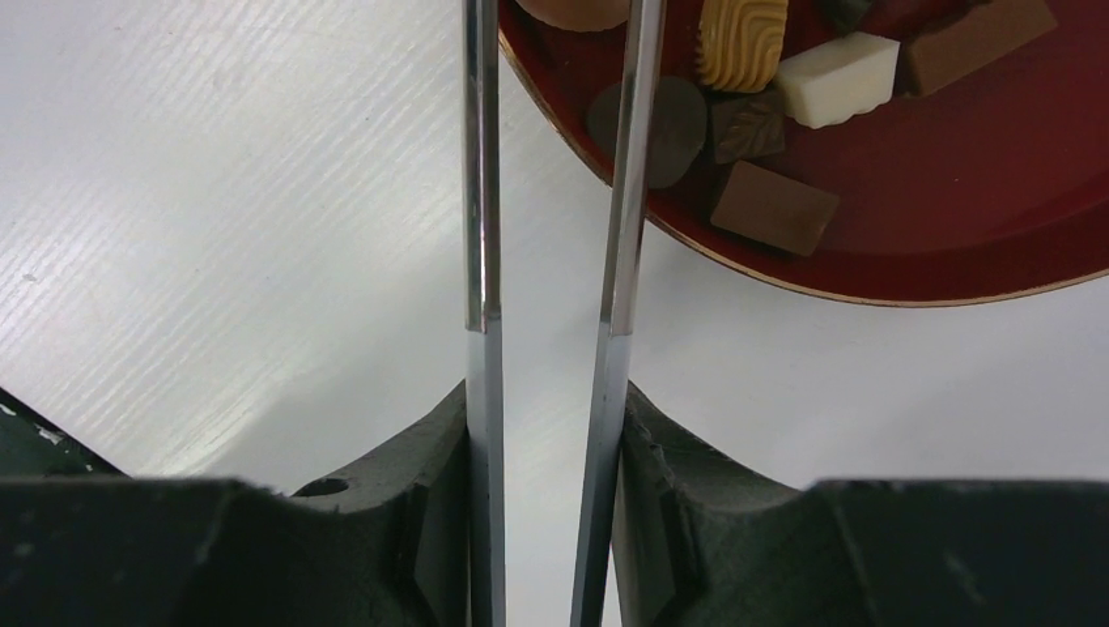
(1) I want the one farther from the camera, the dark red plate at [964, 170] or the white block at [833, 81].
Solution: the dark red plate
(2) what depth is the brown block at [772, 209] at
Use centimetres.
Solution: 17.5 centimetres
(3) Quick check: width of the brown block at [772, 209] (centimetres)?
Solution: 2.0 centimetres
